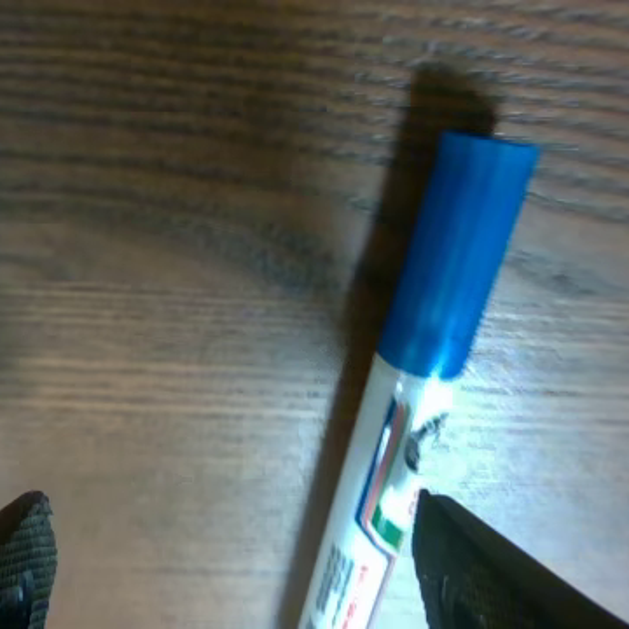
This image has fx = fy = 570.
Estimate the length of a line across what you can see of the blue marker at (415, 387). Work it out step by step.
Real size ≈ 1.4 cm
Edge pixels: (371, 373), (451, 398)
Size in the image = √((451 - 371)² + (398 - 373)²) = 84 px
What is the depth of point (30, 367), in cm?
10.9
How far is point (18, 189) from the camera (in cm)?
9.5
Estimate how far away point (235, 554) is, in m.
0.130
